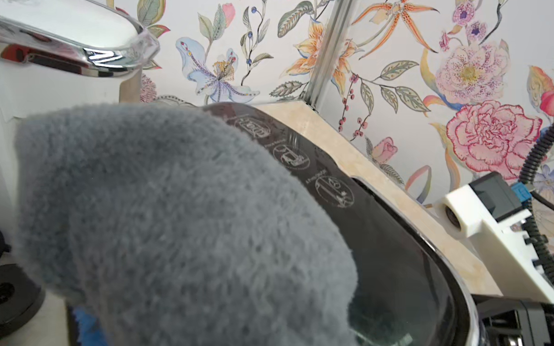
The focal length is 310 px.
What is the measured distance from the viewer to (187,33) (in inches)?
22.09

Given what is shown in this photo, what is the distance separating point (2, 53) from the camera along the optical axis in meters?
0.22

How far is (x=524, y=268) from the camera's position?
20.3 cm

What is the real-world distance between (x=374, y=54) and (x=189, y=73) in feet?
1.38

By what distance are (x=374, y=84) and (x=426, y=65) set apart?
0.13 meters

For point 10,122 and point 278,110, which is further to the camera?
point 278,110

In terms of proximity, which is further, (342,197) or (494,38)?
(494,38)

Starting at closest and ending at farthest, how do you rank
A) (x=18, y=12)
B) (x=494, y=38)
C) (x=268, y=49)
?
(x=18, y=12), (x=494, y=38), (x=268, y=49)

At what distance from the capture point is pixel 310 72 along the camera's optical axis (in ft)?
2.67

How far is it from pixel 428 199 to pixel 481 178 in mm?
485

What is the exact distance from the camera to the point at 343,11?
0.72m

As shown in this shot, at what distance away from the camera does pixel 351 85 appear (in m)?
0.77

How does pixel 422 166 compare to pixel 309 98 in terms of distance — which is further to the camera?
pixel 309 98

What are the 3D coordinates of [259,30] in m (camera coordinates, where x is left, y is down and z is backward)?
(0.036, -0.290, -0.647)

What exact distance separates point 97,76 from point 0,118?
0.09 meters

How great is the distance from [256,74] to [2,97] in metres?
0.52

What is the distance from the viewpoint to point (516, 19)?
479 millimetres

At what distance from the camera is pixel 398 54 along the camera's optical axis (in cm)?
65.3

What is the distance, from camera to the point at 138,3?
1.595 feet

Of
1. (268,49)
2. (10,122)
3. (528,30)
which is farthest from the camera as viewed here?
(268,49)

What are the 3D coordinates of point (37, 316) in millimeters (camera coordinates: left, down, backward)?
(224, 124, -303)

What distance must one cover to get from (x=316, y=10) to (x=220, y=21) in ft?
0.81

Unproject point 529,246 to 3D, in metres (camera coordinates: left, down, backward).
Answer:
(-0.179, 0.048, -0.216)
